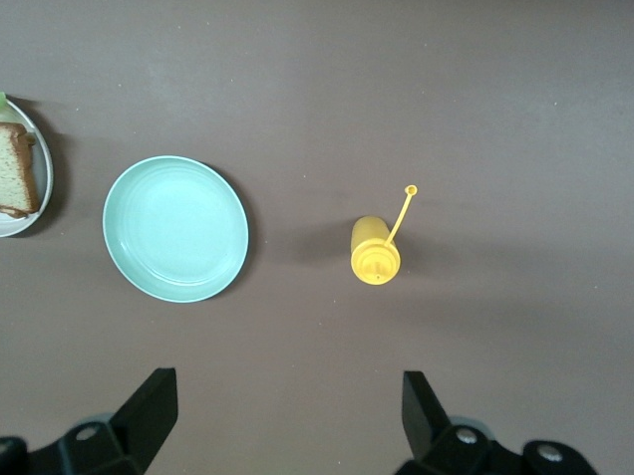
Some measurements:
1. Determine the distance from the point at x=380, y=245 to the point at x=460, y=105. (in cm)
About 22.7 centimeters.
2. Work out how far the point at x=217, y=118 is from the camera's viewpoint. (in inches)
About 19.6 inches.
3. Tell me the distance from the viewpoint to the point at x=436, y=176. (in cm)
About 49.1 centimeters.
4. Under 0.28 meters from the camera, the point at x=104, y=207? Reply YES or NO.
NO.
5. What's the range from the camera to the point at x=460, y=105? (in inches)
About 18.5 inches.
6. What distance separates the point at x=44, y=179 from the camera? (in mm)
About 525 millimeters.
